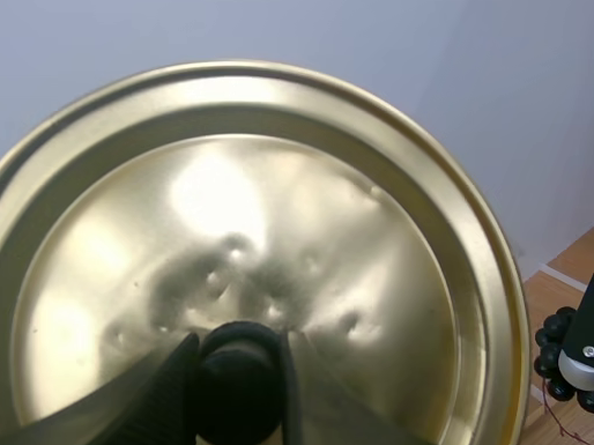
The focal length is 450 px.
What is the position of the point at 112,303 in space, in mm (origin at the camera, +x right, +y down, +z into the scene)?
(-58, 26, 140)

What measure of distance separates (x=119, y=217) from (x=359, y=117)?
0.082m

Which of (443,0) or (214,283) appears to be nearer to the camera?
(214,283)

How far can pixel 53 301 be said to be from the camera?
13.9 centimetres

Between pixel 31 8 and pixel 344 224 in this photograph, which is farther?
pixel 31 8

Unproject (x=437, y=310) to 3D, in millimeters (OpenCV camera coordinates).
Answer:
(45, 29, 146)

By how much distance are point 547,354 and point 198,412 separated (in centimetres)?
26.5

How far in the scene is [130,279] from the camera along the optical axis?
0.141 metres

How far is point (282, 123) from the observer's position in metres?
0.142

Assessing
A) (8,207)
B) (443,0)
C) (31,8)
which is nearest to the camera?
(8,207)

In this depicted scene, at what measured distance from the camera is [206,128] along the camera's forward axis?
143 millimetres

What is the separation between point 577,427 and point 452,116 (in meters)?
0.358

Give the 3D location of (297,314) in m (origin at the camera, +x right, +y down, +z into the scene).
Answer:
(0.000, 0.030, 0.143)

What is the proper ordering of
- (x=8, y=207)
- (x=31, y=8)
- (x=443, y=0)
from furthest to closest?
(x=443, y=0) → (x=31, y=8) → (x=8, y=207)

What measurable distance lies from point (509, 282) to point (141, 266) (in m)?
0.114

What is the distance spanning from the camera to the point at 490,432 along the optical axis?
0.134 meters

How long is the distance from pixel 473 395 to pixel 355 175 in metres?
0.079

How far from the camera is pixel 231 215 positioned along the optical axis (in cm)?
14.4

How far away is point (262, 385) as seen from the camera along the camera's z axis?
11.0 centimetres

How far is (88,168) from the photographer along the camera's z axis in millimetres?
139

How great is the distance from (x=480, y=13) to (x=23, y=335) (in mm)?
476

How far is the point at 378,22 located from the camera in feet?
1.322
